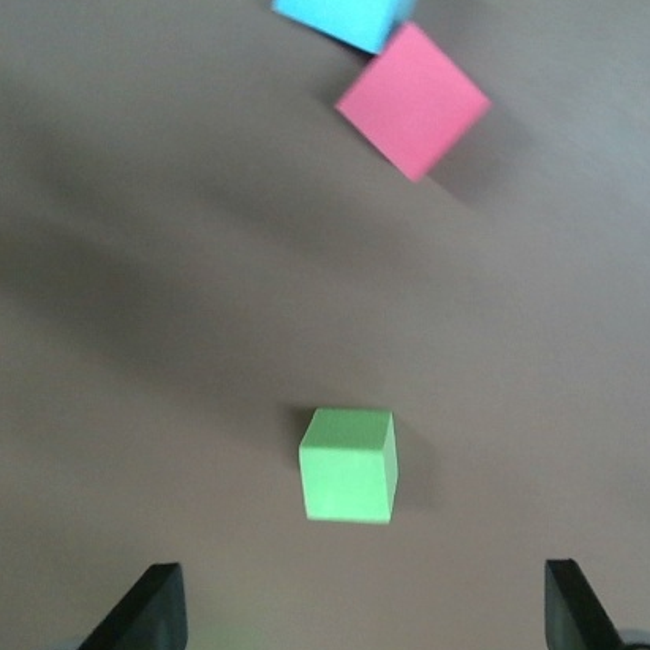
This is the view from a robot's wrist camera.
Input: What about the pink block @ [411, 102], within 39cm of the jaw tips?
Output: yes
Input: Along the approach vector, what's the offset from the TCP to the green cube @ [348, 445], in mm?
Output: Looks like 252mm.
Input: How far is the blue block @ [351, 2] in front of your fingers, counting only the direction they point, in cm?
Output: 18cm from the fingertips.
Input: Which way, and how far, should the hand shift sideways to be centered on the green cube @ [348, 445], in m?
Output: Best guess: 0.03m to the left.
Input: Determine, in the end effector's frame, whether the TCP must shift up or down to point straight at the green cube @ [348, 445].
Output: Move the gripper down.
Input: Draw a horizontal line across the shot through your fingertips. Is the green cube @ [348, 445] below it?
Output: No.
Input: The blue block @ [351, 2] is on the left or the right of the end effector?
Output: Pretty sure it's left.
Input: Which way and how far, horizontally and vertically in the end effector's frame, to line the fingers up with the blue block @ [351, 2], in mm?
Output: You'd move 16mm to the left and 218mm up.
